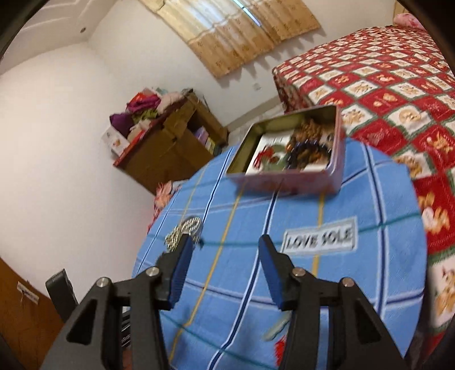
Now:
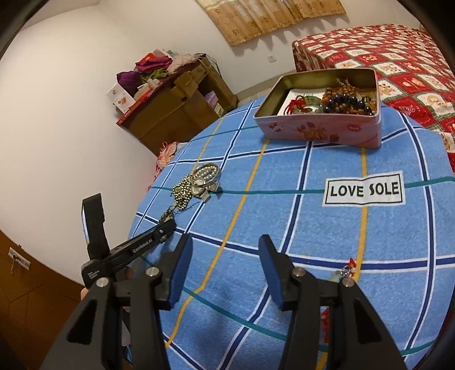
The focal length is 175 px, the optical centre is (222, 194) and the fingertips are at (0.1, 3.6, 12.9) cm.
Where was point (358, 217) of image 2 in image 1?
[310, 265]
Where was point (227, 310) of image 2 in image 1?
[207, 339]
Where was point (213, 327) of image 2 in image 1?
[197, 352]
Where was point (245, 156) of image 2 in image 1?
[222, 209]
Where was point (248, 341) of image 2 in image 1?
[221, 363]
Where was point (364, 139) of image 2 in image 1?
[321, 188]
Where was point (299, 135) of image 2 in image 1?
[266, 188]
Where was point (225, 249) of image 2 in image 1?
[206, 292]
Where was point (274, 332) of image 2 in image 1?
[241, 356]
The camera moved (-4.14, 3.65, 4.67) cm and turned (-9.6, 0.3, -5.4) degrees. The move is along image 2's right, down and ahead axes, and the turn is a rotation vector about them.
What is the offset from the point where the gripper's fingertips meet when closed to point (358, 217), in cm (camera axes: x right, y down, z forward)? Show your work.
Match in image 1: (310, 265)
Lens distortion: too large to triangulate
Depth ≈ 13.0 cm
Right of the camera ≈ 13.1 cm
Down from the camera ≈ 2.2 cm
From the fingertips = (right, down, depth) - fingertips = (13.1, 2.2, 13.0) - (0.1, 3.6, 12.9) = (13.0, -1.4, 0.1) cm
Would the fingertips close on that exact spot? no
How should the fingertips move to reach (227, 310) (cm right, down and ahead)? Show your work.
Match in image 1: (207, 339)
Lens distortion: too large to triangulate
Depth ≈ 15.2 cm
Right of the camera ≈ 0.6 cm
Down from the camera ≈ 11.9 cm
From the fingertips = (right, down, depth) - fingertips = (0.6, 11.9, 15.2) - (0.1, 3.6, 12.9) = (0.5, 8.3, 2.3) cm
Would the fingertips close on that exact spot? no
